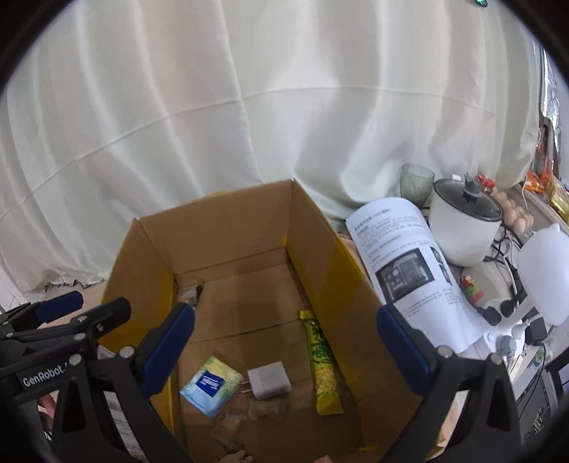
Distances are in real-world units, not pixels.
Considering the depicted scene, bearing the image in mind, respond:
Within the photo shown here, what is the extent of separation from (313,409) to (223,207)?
0.951 ft

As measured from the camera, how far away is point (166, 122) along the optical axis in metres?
0.26

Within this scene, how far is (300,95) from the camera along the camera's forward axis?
27.1 cm

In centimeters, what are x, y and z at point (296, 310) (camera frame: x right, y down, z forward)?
(1.7, 10.4, 31.9)

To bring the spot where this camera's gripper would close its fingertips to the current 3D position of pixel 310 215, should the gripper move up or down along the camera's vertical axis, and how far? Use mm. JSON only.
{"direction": "up", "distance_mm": 67}

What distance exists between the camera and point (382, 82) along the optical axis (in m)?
0.25

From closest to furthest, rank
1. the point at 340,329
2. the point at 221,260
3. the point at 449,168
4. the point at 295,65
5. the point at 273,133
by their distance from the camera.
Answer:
the point at 340,329
the point at 295,65
the point at 273,133
the point at 221,260
the point at 449,168

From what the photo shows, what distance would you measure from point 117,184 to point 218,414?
0.38m

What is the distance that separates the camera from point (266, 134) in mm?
309

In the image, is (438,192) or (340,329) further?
(438,192)

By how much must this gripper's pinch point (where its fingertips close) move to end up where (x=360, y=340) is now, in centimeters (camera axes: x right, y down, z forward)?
(6.6, 5.2, 4.4)

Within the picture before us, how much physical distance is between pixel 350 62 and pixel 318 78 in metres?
0.06

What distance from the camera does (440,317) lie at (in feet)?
0.73

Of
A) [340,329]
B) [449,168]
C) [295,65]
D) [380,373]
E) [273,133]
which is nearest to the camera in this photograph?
[380,373]

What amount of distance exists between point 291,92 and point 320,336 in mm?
344

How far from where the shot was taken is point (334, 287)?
21.4cm

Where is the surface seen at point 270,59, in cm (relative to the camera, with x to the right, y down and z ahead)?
(-2.1, -25.7, 22.8)

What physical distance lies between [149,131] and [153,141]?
1.8 cm

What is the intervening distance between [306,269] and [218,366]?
0.17 meters

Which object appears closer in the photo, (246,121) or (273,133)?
(246,121)

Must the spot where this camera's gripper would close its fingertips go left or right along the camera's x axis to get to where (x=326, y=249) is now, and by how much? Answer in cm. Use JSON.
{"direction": "right", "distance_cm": 4.2}

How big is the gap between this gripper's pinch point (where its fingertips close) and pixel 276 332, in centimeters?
19.0

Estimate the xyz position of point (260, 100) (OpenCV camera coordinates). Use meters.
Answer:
(-0.036, -0.206, 0.269)

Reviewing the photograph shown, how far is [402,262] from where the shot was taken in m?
0.29

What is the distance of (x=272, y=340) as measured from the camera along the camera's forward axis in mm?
285

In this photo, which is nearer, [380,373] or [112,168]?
[380,373]

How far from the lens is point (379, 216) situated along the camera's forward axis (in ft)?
1.16
